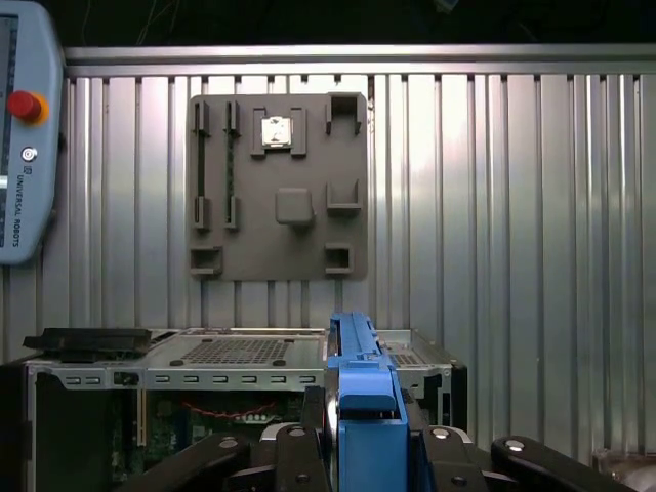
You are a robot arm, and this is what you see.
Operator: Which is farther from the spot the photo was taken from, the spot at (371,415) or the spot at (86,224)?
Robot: I'd go with the spot at (86,224).
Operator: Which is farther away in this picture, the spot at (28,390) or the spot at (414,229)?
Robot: Looks like the spot at (414,229).
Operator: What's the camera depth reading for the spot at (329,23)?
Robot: It's about 51.9 inches away.
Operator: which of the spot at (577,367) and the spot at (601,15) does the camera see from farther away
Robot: The spot at (601,15).
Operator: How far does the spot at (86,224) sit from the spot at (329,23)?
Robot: Best guess: 44.9 inches.
